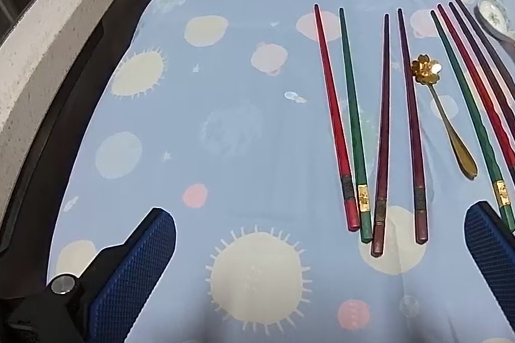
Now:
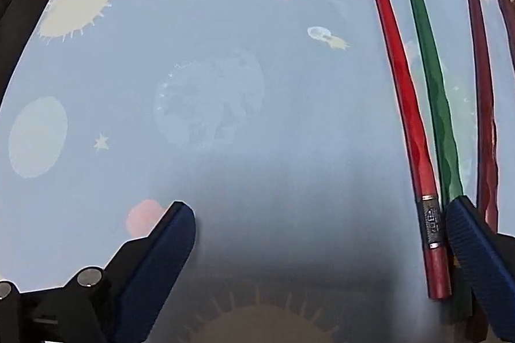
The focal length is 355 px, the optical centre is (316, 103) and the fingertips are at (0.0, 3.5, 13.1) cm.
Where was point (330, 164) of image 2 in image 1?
[297, 162]
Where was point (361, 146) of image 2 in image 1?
[314, 152]
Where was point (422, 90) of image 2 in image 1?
[347, 123]
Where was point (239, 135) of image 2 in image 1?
[248, 148]
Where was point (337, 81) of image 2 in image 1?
[300, 120]
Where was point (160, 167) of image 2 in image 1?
[204, 166]
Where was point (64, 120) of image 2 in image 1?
[138, 145]
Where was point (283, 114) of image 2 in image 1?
[271, 137]
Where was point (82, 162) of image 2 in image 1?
[152, 167]
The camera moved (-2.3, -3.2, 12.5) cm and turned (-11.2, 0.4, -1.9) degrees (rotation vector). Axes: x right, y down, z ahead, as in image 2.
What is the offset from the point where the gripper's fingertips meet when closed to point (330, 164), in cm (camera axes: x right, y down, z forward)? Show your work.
In image 1: (297, 162)
Lens distortion: small
Without the rotation = (297, 162) rotated by (11.2, -0.4, 1.9) degrees = (294, 91)
Parallax in y = 91 - 164 = -73 px
Pixels from centre = 91 - 103 = -12 px
Depth = (focal length × move down - pixels from centre × move ahead) / parallax = (355 × (-3.2) - (-12) × 12.5) / (-73) = (-1136 - (-150)) / (-73) = -986 / (-73) = 13.5 cm
Right of the camera = (x - centre x) × depth / focal length = (330 - 316) × 13.5 / 355 = 0.5 cm
Down from the camera = (y - centre y) × depth / focal length = (164 - 103) × 13.5 / 355 = 2.3 cm
Offset = (right, down, depth) - fingertips = (0.5, 2.3, 13.5) - (0.0, 3.5, 13.1) = (0.5, -1.2, 0.4) cm
Between the fingers? maybe
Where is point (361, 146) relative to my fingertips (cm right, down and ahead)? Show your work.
In image 1: (314, 152)
Lens distortion: small
Without the rotation = (314, 152) rotated by (11.2, -0.4, 1.9) degrees = (311, 82)
Parallax in y = 82 - 146 = -64 px
Pixels from centre = 82 - 103 = -21 px
Depth = (focal length × move down - pixels from centre × move ahead) / parallax = (355 × (-3.2) - (-21) × 12.5) / (-64) = (-1136 - (-262.5)) / (-64) = -873.5 / (-64) = 13.6 cm
Right of the camera = (x - centre x) × depth / focal length = (361 - 316) × 13.6 / 355 = 1.7 cm
Down from the camera = (y - centre y) × depth / focal length = (146 - 103) × 13.6 / 355 = 1.6 cm
Offset = (right, down, depth) - fingertips = (1.7, 1.6, 13.6) - (0.0, 3.5, 13.1) = (1.7, -1.9, 0.5) cm
Between the fingers? maybe
